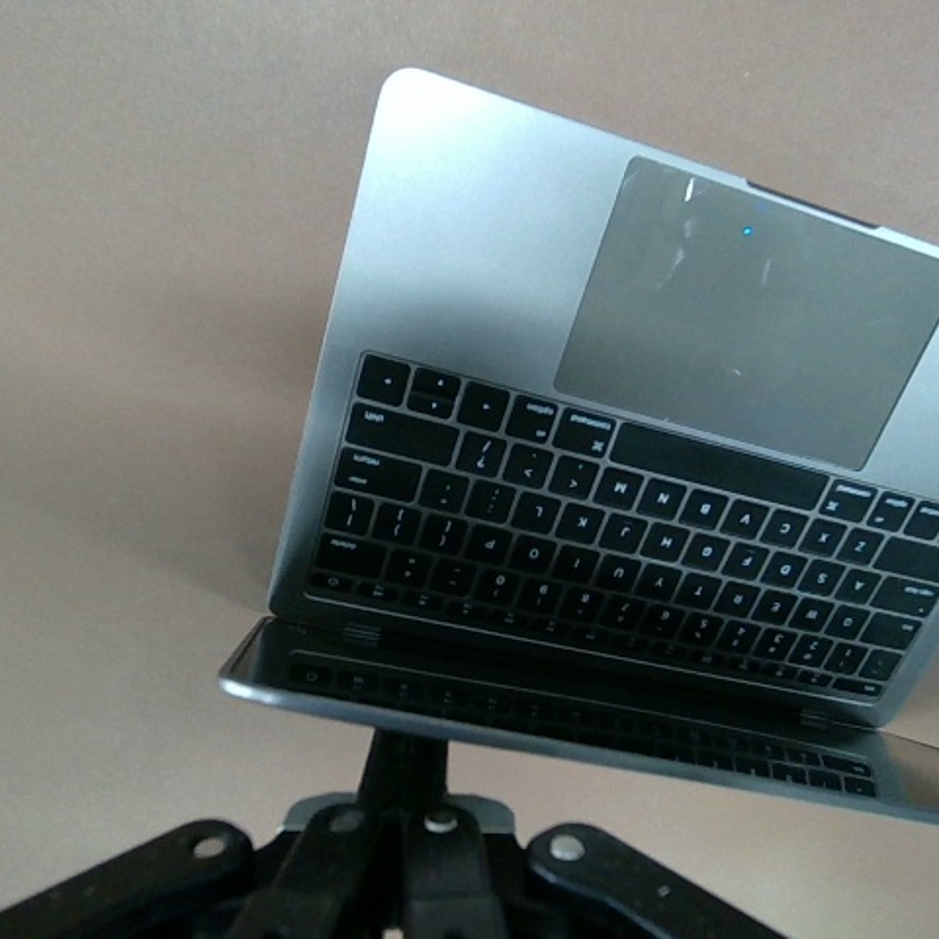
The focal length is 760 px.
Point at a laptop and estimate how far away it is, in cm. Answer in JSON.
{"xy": [675, 450], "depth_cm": 29.5}
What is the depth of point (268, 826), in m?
0.367
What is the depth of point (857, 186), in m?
0.266
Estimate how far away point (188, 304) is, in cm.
26.4
